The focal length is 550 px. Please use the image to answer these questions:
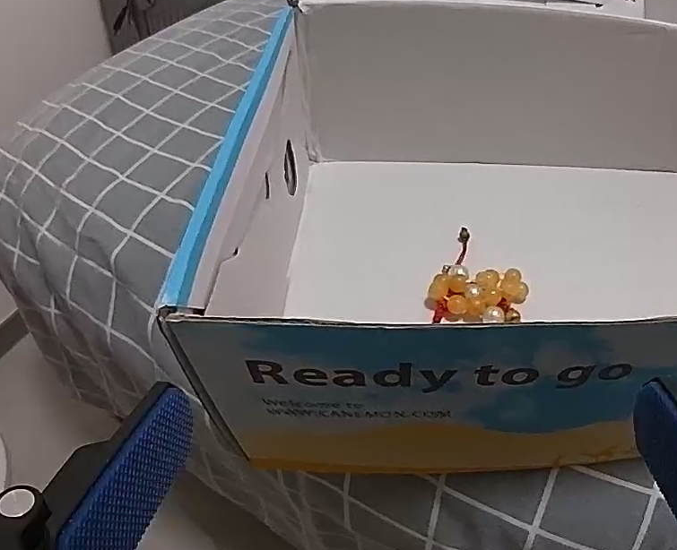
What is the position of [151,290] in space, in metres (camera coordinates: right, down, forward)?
(-0.118, 0.011, 0.336)

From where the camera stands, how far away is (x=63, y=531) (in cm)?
7.0

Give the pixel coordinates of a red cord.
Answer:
(476, 293)

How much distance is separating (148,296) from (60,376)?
0.894 ft

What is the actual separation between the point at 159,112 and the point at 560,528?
43.6 cm

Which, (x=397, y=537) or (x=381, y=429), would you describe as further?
(x=397, y=537)

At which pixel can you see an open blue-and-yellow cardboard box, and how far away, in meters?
(533, 394), 0.175 meters

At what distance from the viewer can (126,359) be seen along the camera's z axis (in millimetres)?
361

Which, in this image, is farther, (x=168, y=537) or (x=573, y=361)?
(x=168, y=537)

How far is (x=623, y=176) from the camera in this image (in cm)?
36.0

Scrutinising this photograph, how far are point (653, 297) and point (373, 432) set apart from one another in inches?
7.63

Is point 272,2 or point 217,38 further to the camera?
point 272,2

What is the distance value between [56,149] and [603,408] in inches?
18.02

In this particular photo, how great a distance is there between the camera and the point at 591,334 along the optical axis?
0.481 feet

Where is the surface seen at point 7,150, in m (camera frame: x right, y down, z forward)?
(-0.335, -0.116, 0.470)

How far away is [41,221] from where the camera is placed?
399mm

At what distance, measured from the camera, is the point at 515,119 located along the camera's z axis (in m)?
0.348

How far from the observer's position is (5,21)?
72.9 centimetres

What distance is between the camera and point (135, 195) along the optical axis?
380 millimetres
